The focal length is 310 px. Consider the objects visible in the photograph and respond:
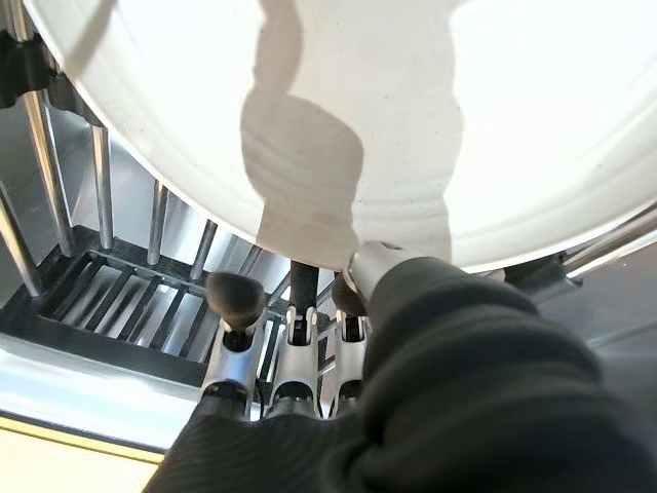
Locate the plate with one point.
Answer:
[411, 114]

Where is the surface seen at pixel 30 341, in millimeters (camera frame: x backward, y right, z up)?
(-167, -155, -48)

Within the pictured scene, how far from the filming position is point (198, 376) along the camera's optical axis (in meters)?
0.196

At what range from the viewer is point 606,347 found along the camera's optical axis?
0.444 metres

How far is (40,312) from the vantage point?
171 mm

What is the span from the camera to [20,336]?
0.165 m

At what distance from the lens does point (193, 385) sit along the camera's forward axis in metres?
0.194

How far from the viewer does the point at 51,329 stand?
171mm

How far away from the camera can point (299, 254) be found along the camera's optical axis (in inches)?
4.94

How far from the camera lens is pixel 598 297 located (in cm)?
38.0
